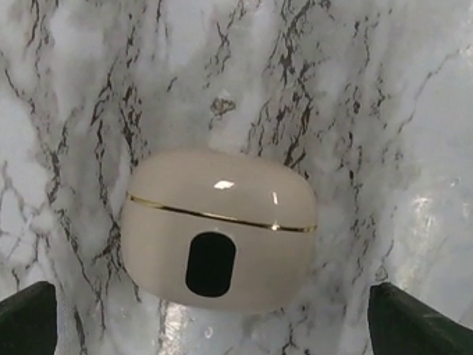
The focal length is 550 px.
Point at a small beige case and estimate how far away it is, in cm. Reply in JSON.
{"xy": [219, 226], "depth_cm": 14.2}
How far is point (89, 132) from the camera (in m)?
0.162
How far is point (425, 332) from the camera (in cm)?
10.7
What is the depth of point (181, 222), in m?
0.143
